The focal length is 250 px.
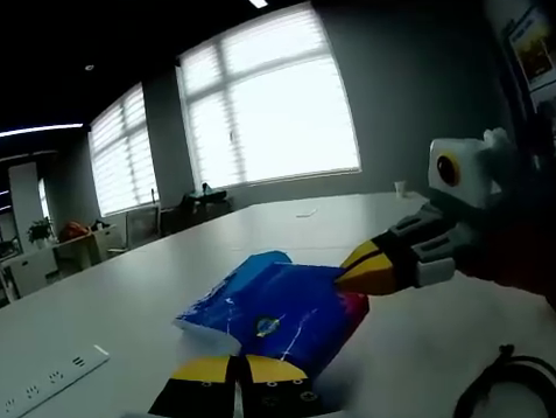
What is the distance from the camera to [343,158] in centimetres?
219.1

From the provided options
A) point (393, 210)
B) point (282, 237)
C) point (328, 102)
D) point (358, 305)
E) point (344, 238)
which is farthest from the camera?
point (328, 102)

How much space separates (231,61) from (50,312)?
2854 millimetres

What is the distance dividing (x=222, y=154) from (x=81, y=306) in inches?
97.43

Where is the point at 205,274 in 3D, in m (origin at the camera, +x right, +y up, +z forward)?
(-0.150, -0.137, 0.486)

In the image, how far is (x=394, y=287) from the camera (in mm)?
166

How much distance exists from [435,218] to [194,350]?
0.28 m

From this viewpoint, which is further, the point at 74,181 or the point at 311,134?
the point at 74,181

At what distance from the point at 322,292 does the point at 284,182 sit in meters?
2.26

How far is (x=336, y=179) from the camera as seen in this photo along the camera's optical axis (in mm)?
2190

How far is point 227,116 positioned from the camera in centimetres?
257.4

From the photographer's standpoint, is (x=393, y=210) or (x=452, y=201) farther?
(x=393, y=210)

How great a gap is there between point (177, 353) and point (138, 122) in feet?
12.51

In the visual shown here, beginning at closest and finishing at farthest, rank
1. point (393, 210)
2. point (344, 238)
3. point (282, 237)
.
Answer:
point (344, 238), point (282, 237), point (393, 210)

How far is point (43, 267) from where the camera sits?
1811mm

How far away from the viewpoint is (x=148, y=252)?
30.61 inches

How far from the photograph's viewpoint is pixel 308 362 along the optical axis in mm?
122

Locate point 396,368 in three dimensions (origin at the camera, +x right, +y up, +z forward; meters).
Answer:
(0.113, -0.136, 0.169)

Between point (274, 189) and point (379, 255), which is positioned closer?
point (379, 255)

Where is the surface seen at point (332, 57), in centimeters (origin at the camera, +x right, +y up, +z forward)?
(56.6, 145.8, 201.1)

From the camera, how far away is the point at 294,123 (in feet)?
7.58

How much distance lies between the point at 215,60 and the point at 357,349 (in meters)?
3.10

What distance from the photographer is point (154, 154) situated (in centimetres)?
300.8
